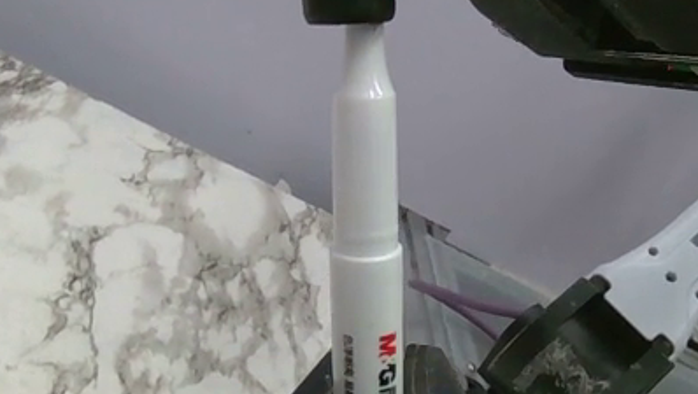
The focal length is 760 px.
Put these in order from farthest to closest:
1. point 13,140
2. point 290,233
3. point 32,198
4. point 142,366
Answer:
1. point 290,233
2. point 13,140
3. point 32,198
4. point 142,366

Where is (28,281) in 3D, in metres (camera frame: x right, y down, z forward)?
(-0.163, 0.044, 0.403)

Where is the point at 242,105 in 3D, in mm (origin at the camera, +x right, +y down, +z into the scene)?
(-85, -73, 639)

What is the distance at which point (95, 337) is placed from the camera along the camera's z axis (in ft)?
1.299

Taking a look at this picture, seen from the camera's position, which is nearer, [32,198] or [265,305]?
[32,198]

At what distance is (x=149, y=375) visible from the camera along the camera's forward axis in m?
0.394

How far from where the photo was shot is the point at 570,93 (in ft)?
2.149

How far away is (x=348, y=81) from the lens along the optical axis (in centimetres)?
9.7

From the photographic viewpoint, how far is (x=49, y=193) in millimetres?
469

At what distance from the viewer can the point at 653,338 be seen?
0.379 metres

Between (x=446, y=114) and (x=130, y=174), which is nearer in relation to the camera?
(x=130, y=174)

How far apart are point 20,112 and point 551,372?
37.4 centimetres

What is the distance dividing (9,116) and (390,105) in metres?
0.469

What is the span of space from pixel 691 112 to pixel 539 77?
15.1cm

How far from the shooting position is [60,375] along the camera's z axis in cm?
36.4

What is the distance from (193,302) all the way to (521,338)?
0.196 meters

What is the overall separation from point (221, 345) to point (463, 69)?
32.4 centimetres

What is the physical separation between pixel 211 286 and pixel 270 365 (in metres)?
0.066

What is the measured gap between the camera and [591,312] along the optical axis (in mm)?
390

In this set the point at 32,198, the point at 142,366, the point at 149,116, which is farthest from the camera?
the point at 149,116

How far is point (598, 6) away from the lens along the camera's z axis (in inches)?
4.97

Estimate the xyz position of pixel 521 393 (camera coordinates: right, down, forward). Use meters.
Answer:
(0.091, 0.104, 0.388)

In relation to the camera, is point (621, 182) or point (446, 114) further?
point (621, 182)
